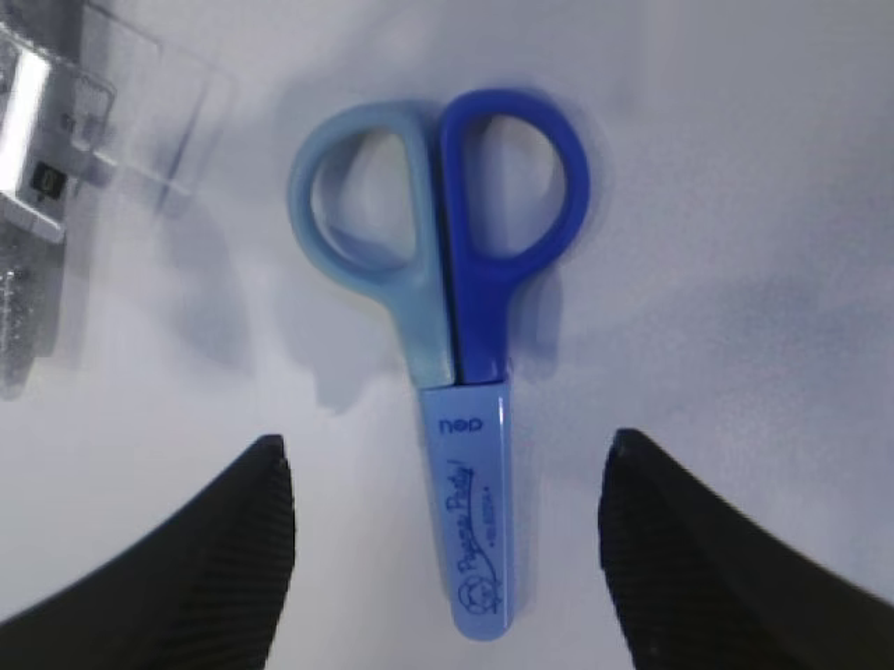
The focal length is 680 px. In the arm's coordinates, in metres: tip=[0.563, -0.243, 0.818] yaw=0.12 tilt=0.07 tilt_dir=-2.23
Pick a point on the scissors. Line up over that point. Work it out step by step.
Scissors: pixel (449, 299)
Spot straight below the gripper: (445, 398)
Error right in the picture ~ 0.000 m
Error up in the picture ~ 0.019 m
Picture right, in the arm's axes = (cos(yaw), sin(yaw)) = (cos(0.12), sin(0.12)) = (0.993, 0.120)
Picture up, in the arm's axes = (-sin(yaw), cos(yaw)) = (-0.120, 0.993)
Move = error right * picture right + error up * picture up = 0.000 * (0.993, 0.120) + 0.019 * (-0.120, 0.993) = (-0.002, 0.019) m
New position = tip + move = (0.563, -0.243) + (-0.002, 0.019) = (0.561, -0.224) m
Length of the move = sqrt((-0.002)**2 + 0.019**2) = 0.019 m
Already lined up (within 0.02 m)? 0.019 < 0.02, so yes
